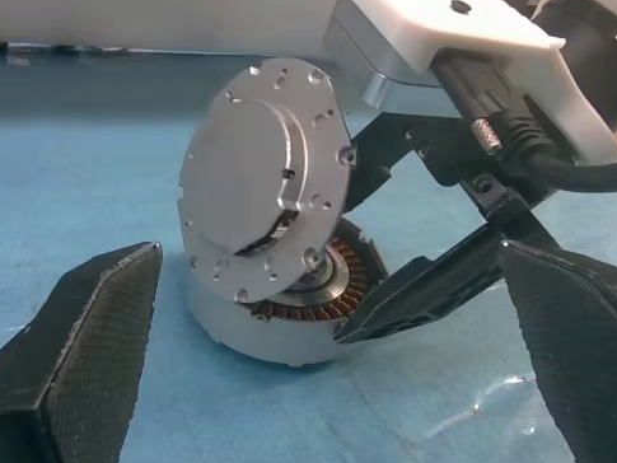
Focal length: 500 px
Less than 10 cm from the camera: is that where the lid at x=263, y=192 is? (yes/no) Answer: no
Could you tell me how far apart the lid at x=263, y=192 and point x=522, y=314 really are? Answer: 9.9 cm
From this vantage point, how far off is point x=545, y=235? Answer: 14.8 cm
How far away does point x=518, y=52 sit from the point where this was shot? Answer: 14.0 cm
depth of point x=442, y=140 Answer: 17.1 cm
point x=373, y=70 or point x=41, y=160 nearer to camera Answer: point x=373, y=70
